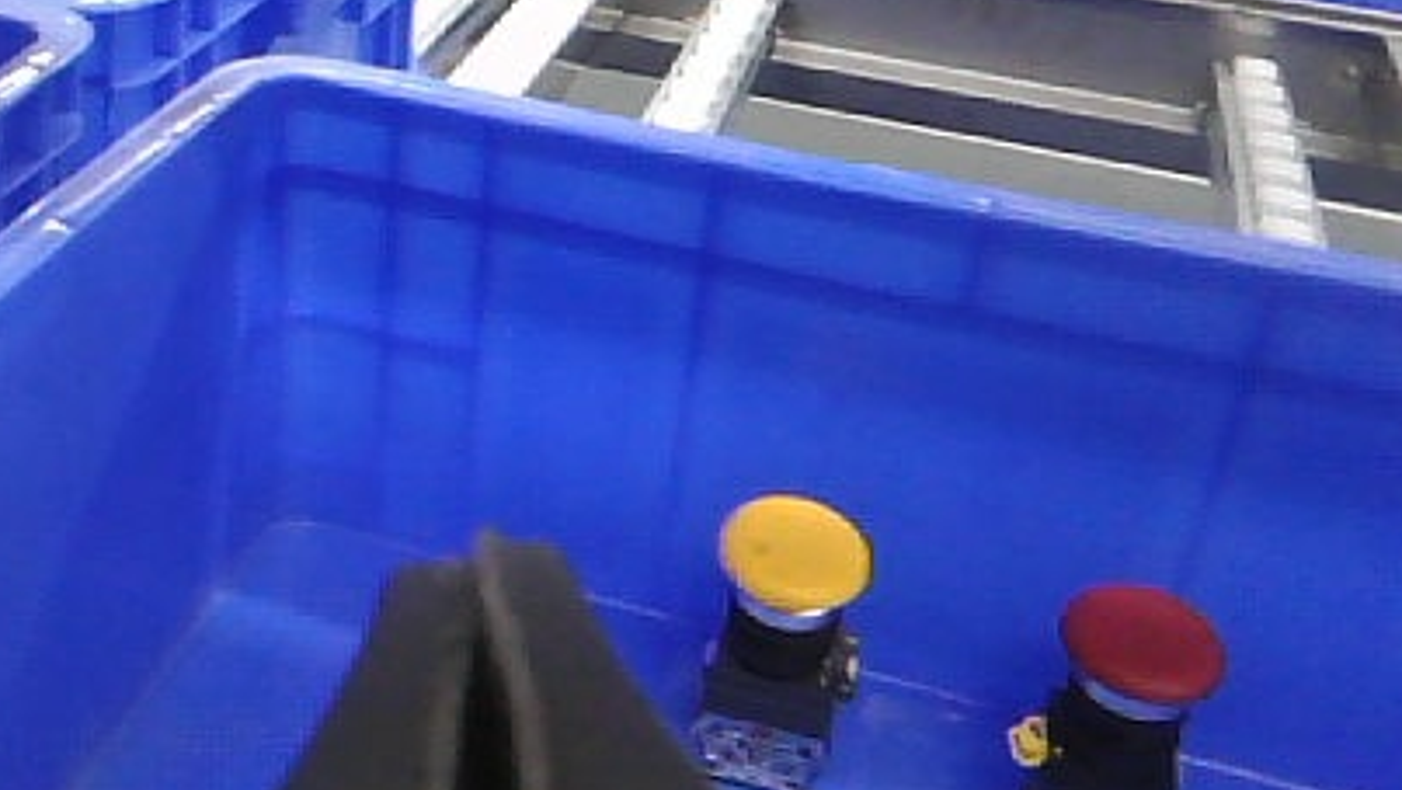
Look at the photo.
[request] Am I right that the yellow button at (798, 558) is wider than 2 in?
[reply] no
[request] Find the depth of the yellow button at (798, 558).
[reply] 16.7 in
